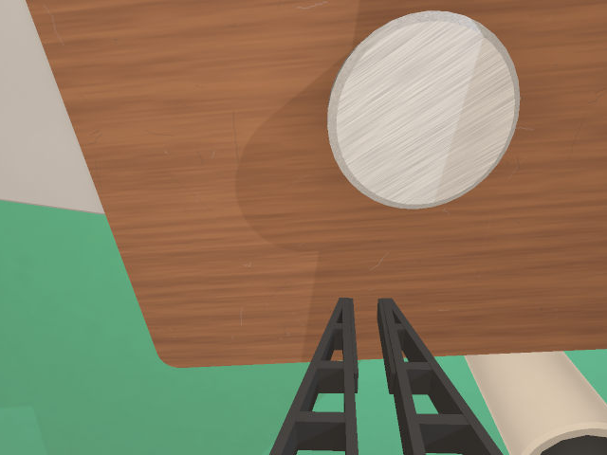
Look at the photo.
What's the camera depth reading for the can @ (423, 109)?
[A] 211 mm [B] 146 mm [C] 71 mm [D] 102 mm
B
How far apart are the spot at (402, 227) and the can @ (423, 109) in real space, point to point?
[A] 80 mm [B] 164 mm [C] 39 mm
A
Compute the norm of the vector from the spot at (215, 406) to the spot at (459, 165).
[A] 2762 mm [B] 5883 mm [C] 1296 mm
C
